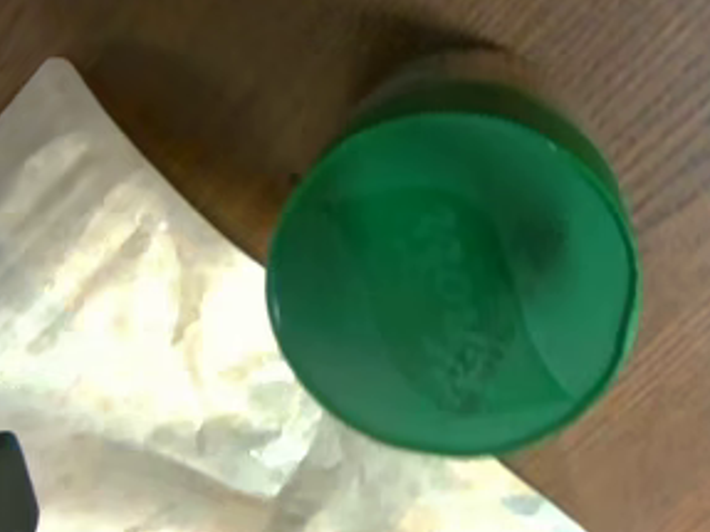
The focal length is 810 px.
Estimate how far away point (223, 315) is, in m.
0.214
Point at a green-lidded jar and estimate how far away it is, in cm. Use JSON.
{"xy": [449, 283], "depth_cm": 13.9}
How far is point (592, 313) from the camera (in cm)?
13.9
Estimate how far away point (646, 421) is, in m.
0.238
